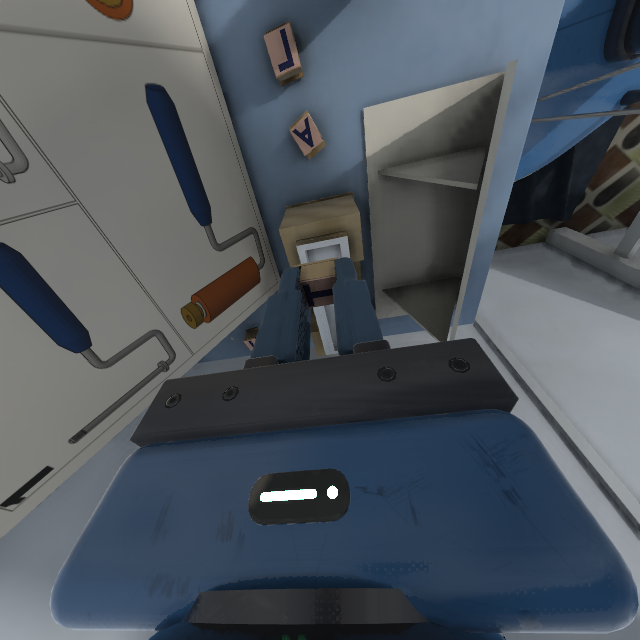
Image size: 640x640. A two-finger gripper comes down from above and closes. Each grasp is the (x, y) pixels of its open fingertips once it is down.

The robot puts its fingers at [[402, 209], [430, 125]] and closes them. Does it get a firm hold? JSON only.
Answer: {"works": false, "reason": "misses"}

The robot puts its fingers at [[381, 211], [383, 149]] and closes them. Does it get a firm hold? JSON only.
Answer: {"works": false, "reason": "misses"}

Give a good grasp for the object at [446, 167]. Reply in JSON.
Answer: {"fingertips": [[441, 213], [474, 131]]}

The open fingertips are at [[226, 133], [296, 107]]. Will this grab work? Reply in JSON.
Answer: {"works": false, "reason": "misses"}

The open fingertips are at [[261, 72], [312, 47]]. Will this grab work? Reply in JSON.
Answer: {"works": true}

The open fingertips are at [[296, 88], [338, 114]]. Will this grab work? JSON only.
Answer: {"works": false, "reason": "slips"}

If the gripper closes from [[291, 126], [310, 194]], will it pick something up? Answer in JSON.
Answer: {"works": false, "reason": "blocked"}

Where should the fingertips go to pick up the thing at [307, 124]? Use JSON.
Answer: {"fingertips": [[289, 151], [327, 118]]}

